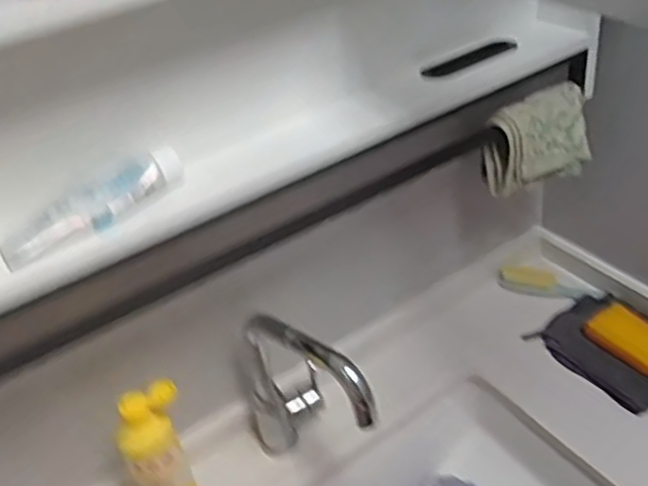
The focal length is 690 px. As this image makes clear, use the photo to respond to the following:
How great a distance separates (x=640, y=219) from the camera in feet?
2.953

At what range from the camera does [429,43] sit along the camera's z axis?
79.6 centimetres

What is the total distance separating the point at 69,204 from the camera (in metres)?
0.604

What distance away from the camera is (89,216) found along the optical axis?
1.952 ft

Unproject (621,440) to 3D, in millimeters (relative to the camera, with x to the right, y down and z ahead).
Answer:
(352, 234, 815)

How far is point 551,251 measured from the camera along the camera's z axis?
1061mm

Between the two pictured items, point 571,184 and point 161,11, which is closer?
point 161,11

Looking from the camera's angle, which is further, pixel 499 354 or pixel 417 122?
pixel 499 354

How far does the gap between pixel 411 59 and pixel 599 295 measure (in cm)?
48.6

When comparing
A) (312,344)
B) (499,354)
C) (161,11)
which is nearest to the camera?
(161,11)

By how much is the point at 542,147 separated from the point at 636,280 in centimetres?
29.0

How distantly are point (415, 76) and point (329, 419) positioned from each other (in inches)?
17.18

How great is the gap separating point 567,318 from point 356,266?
1.123 feet

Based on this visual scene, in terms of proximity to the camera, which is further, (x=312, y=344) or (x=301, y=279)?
(x=301, y=279)

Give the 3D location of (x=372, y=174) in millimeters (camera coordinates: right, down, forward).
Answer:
(54, -77, 774)

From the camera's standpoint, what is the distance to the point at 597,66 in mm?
807

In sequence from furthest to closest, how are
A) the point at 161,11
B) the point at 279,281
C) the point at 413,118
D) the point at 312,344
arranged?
the point at 279,281
the point at 413,118
the point at 312,344
the point at 161,11

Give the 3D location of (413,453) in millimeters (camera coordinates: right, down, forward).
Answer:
(120, 280, 926)

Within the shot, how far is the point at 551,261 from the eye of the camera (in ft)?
3.504

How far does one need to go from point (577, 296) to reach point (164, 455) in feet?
2.057

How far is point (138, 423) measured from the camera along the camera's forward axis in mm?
673

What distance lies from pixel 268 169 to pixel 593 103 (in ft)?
1.376

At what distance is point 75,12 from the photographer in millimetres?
582
